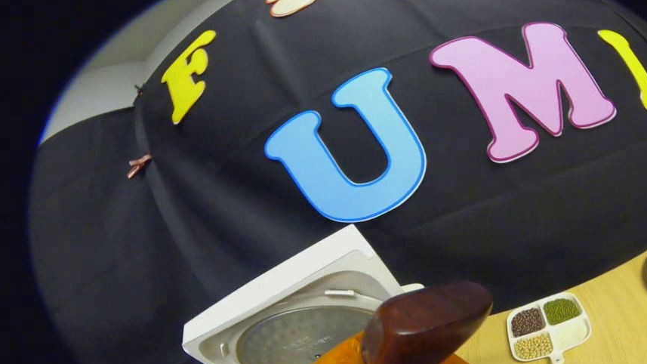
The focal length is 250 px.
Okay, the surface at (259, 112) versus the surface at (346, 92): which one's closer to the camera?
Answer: The surface at (346, 92)
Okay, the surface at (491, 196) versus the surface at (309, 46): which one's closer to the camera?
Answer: The surface at (491, 196)
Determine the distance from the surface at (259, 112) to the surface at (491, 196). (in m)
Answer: About 0.55 metres
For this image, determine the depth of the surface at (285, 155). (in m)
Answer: About 0.53 metres
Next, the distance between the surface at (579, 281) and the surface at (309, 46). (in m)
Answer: About 0.91 metres
